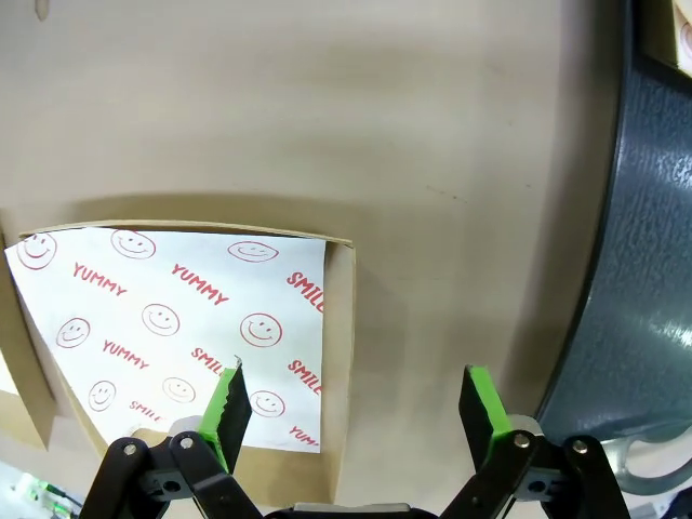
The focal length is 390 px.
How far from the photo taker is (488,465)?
0.263ft

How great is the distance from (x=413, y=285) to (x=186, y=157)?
101 mm

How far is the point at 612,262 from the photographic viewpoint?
0.141m

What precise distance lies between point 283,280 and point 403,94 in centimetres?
8.3

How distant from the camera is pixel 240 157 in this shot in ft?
0.441

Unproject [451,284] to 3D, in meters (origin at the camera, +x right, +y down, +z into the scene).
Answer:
(0.042, 0.007, 0.153)

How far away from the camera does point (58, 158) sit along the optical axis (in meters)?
0.133

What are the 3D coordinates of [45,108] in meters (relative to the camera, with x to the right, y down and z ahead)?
(-0.130, -0.069, 0.124)

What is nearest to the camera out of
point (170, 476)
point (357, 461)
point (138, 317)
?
point (170, 476)

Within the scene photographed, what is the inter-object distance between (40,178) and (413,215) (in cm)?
16.5

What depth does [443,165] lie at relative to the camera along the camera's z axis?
0.134 metres

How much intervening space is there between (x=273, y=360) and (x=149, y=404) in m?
0.080

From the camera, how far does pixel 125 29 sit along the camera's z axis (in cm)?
11.3

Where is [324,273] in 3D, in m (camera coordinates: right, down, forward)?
(-0.008, 0.002, 0.150)

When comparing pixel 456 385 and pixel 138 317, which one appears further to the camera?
pixel 456 385

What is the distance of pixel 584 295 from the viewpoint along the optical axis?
0.488ft

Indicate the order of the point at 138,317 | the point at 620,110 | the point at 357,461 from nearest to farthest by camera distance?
1. the point at 620,110
2. the point at 138,317
3. the point at 357,461

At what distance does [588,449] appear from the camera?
0.081 m

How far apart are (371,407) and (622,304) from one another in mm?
129

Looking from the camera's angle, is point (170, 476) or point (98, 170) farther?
point (98, 170)

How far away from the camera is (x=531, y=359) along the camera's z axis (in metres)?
0.169

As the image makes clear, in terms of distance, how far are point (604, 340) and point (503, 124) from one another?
113 mm
